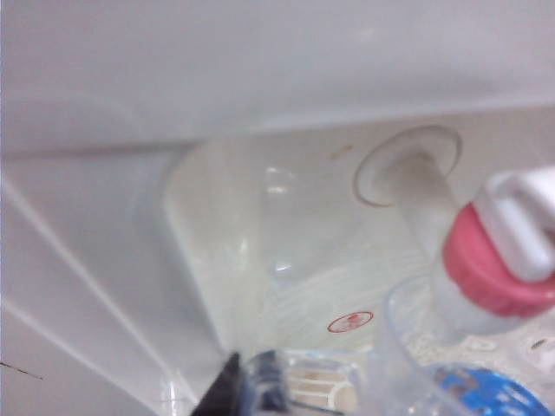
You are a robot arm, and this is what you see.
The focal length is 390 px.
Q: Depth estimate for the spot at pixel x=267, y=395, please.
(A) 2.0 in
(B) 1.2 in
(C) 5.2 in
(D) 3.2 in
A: D
